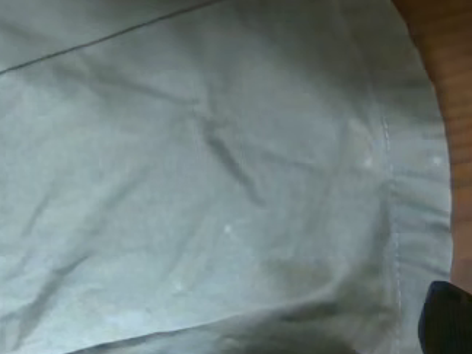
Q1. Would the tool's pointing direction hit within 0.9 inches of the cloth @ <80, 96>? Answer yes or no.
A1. no

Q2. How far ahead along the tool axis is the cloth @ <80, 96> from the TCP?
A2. about 11 centimeters

